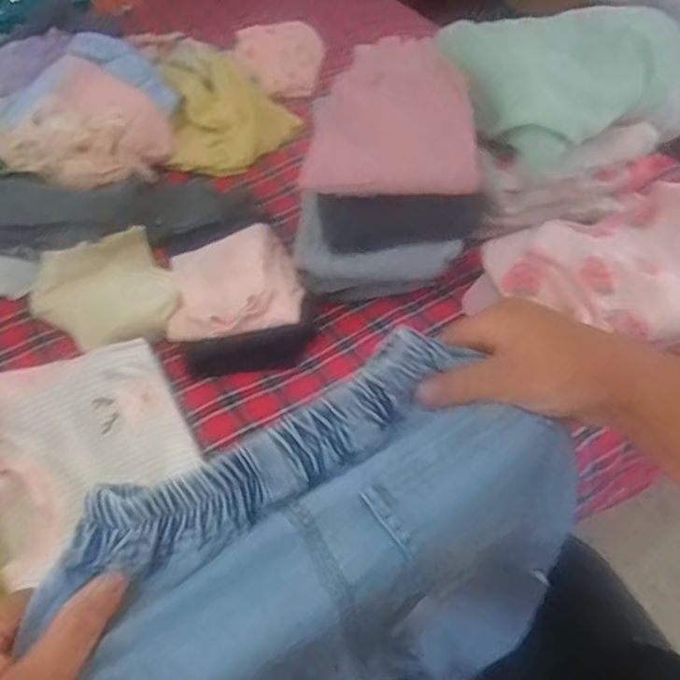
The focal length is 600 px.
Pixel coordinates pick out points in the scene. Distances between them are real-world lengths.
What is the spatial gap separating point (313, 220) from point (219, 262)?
0.123 meters

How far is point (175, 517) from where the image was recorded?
0.296 meters

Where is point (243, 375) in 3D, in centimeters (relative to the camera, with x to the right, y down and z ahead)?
(-11.1, 4.0, 69.1)

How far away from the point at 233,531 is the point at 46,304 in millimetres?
550

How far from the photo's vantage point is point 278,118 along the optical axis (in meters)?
1.013

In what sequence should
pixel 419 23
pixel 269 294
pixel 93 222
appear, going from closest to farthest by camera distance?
pixel 269 294 → pixel 93 222 → pixel 419 23

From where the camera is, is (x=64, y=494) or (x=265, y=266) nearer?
(x=64, y=494)

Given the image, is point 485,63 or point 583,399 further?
point 485,63

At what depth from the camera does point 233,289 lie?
27.05 inches

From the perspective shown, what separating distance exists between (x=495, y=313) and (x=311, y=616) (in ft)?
0.645

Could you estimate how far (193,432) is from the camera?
0.628 m

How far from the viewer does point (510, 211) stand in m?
0.797

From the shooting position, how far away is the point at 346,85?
0.717 metres

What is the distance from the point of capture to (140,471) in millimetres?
582

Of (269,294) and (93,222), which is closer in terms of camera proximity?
(269,294)

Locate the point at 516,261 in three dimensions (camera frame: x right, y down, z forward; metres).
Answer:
(0.203, -0.091, 0.694)

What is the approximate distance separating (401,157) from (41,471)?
0.478 metres

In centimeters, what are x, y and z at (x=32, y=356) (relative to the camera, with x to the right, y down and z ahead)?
(-36.7, 2.0, 71.9)

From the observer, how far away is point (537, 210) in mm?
804

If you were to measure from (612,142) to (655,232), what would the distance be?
5.71 inches

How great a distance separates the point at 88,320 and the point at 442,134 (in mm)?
453

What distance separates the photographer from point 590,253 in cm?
67.0

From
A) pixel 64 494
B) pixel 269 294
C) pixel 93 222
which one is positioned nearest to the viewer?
pixel 64 494
